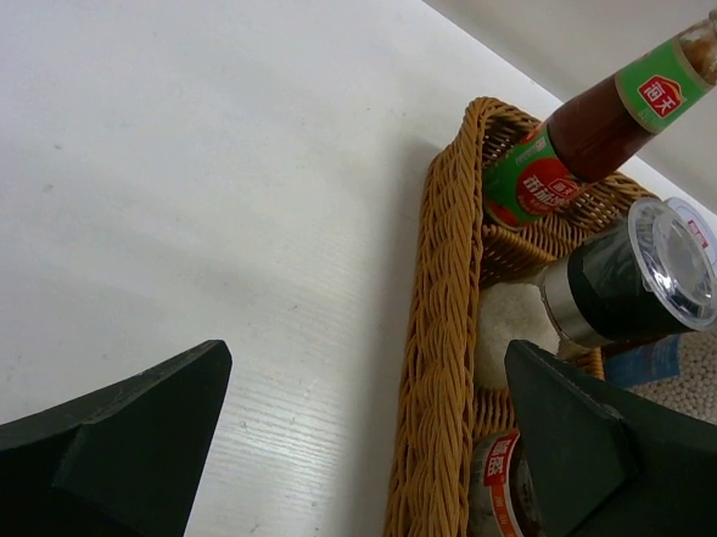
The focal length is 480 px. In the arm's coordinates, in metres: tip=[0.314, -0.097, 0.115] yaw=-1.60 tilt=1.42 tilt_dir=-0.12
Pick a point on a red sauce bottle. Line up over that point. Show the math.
Red sauce bottle: at (601, 127)
Spot straight below the gripper: (261, 424)
Gap right in the image ≈ 0.136 m
Gap up in the image ≈ 0.157 m
Image right, in the arm's axes = (cos(yaw), sin(yaw)) = (cos(-1.60), sin(-1.60)) = (-0.029, -1.000)
Image up, in the arm's axes = (-sin(yaw), cos(yaw)) = (1.000, -0.029)
Move = gap right × image right + gap up × image up = 0.136 × (-0.029, -1.000) + 0.157 × (1.000, -0.029) = (0.153, -0.141) m
Goal = tip + move = (0.314, -0.097) + (0.153, -0.141) = (0.467, -0.238) m
Length of the move = √(0.153² + (-0.141)²) = 0.208 m
Lined up already (within 0.02 m)? 0.208 ≥ 0.02, so no
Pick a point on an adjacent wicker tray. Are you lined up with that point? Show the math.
Adjacent wicker tray: at (444, 414)
Spot straight below the gripper: (261, 424)
Gap right in the image ≈ 0.068 m
Gap up in the image ≈ 0.001 m
Image right, in the arm's axes = (cos(yaw), sin(yaw)) = (cos(-1.60), sin(-1.60)) = (-0.029, -1.000)
Image up, in the arm's axes = (-sin(yaw), cos(yaw)) = (1.000, -0.029)
Move = gap right × image right + gap up × image up = 0.068 × (-0.029, -1.000) + 0.001 × (1.000, -0.029) = (-0.001, -0.068) m
Goal = tip + move = (0.314, -0.097) + (-0.001, -0.068) = (0.313, -0.165) m
Length of the move = √((-0.001)² + (-0.068)²) = 0.068 m
Lined up (within 0.02 m)? 0.068 ≥ 0.02, so no
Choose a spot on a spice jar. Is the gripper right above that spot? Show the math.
Spice jar: at (715, 376)
Spot straight below the gripper: (261, 424)
Gap right in the image ≈ 0.199 m
Gap up in the image ≈ 0.025 m
Image right, in the arm's axes = (cos(yaw), sin(yaw)) = (cos(-1.60), sin(-1.60)) = (-0.029, -1.000)
Image up, in the arm's axes = (-sin(yaw), cos(yaw)) = (1.000, -0.029)
Move = gap right × image right + gap up × image up = 0.199 × (-0.029, -1.000) + 0.025 × (1.000, -0.029) = (0.019, -0.200) m
Goal = tip + move = (0.314, -0.097) + (0.019, -0.200) = (0.333, -0.297) m
Length of the move = √(0.019² + (-0.200)²) = 0.201 m
Lined up (within 0.02 m)? 0.201 ≥ 0.02, so no
